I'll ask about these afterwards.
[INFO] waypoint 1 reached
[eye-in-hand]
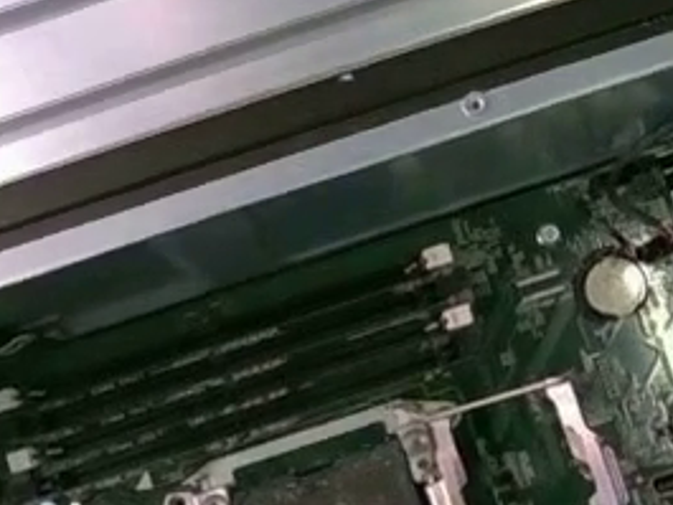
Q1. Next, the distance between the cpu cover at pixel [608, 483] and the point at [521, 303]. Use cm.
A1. approximately 8.0 cm

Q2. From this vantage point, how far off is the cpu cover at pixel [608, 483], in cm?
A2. approximately 27.6 cm

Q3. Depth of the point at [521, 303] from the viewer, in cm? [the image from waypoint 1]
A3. approximately 34.0 cm

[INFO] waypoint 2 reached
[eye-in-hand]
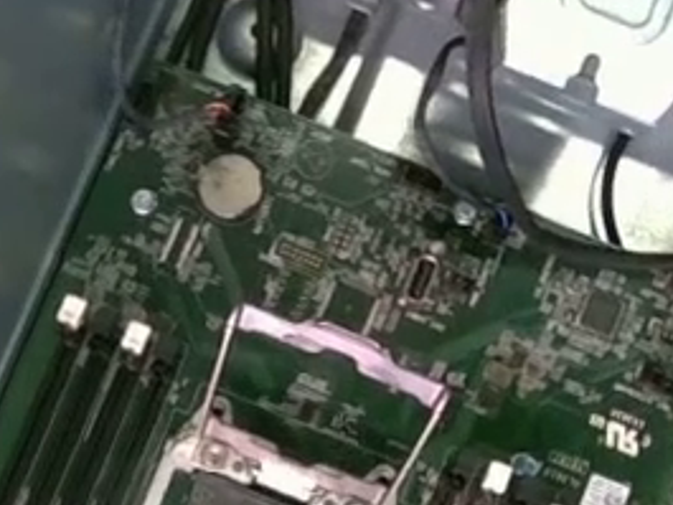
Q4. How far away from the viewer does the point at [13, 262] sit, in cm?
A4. approximately 27.7 cm

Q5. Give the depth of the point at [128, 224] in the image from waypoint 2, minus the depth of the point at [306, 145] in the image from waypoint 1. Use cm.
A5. 12.3 cm

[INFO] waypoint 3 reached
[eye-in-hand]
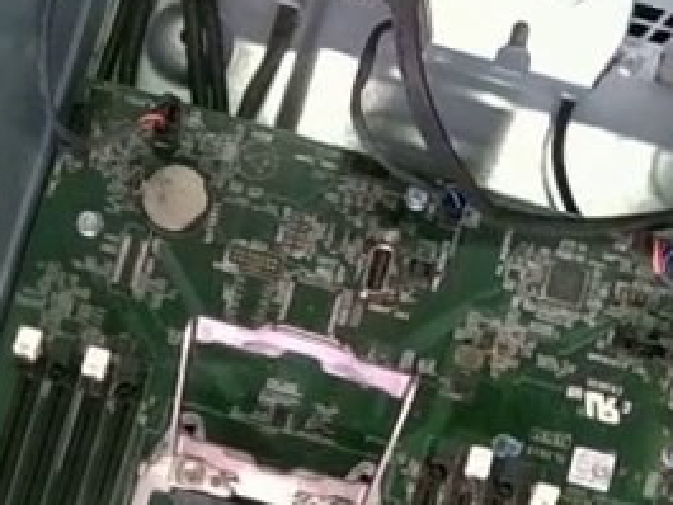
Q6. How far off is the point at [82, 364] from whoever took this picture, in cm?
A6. approximately 29.4 cm

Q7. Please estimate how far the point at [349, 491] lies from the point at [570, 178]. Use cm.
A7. approximately 12.5 cm

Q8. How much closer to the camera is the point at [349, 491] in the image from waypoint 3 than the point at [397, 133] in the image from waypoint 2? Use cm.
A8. 4.5 cm

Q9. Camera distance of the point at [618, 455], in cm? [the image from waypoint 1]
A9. approximately 33.2 cm

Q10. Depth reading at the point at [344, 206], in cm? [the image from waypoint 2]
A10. approximately 32.1 cm

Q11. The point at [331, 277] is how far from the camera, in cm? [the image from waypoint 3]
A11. approximately 31.1 cm

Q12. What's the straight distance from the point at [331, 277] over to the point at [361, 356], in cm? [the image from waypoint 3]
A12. approximately 2.6 cm

